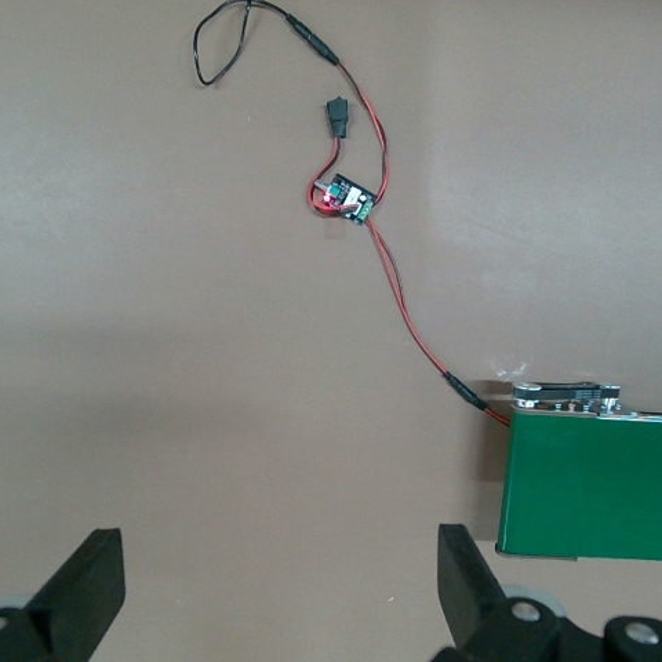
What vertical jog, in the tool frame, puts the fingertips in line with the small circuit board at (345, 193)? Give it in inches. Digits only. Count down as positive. -6.9
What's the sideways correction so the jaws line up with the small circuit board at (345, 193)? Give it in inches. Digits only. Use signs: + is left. -1.5
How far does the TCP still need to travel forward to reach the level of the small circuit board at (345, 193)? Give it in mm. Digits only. 408
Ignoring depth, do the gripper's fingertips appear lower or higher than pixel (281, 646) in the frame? higher
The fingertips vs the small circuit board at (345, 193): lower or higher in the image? lower
